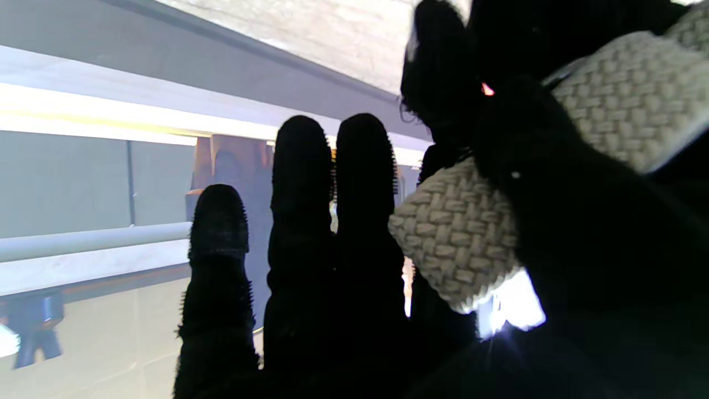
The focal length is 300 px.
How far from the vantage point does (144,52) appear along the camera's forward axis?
315 millimetres

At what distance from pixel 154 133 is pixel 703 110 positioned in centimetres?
38.8

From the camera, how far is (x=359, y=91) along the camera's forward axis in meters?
0.572

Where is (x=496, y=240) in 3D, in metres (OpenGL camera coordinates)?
(0.035, -0.010, -0.074)

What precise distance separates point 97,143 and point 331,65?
1.097ft

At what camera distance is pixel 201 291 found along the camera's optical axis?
10.2cm

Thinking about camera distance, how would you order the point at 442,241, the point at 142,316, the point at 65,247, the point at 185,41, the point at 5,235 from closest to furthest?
the point at 442,241 < the point at 5,235 < the point at 65,247 < the point at 142,316 < the point at 185,41

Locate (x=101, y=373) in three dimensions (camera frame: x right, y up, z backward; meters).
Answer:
(-0.235, -0.162, -0.277)

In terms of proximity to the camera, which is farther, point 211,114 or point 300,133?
point 211,114

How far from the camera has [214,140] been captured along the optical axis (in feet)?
1.200

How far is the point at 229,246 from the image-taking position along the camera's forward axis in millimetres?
107

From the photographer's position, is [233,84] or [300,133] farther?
[233,84]

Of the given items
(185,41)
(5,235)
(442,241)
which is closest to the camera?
(442,241)

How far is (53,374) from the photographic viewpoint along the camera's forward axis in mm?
253

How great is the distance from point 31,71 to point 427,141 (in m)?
0.706

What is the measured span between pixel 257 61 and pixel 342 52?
119mm

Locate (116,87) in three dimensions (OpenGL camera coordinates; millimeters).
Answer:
(-234, 110, -294)

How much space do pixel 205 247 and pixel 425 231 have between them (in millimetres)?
75

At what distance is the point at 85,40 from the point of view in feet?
0.915

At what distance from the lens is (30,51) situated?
0.251 metres

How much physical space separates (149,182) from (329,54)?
296mm

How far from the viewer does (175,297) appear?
1.072ft

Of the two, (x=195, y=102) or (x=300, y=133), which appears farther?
(x=195, y=102)
